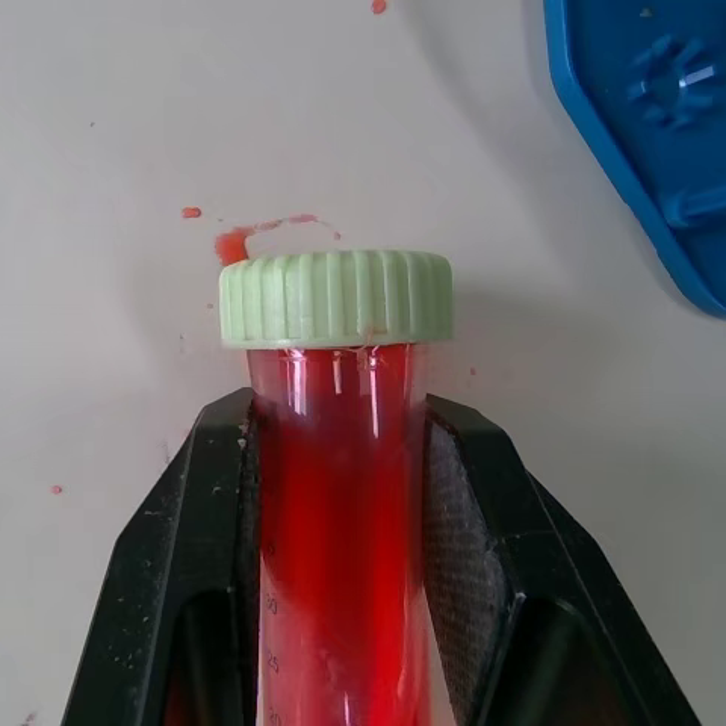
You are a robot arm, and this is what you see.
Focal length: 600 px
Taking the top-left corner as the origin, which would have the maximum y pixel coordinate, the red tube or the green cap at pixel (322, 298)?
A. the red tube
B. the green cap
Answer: A. the red tube
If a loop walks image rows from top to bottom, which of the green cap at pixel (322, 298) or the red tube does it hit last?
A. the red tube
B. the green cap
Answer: A. the red tube
